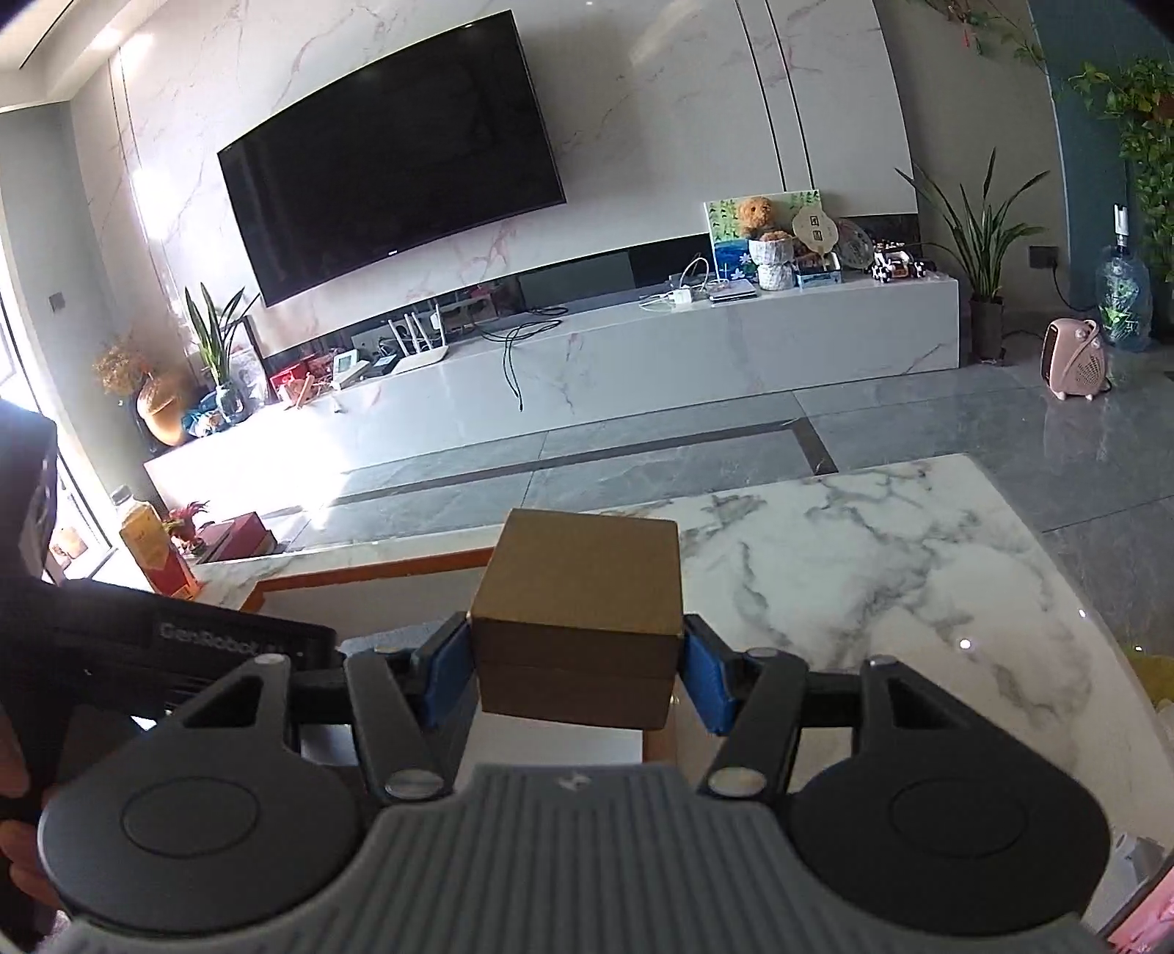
<question>Tell me the width of the brown cardboard box seen at <577, 614> in the real world. I need it in cm.</question>
<answer>5.0</answer>
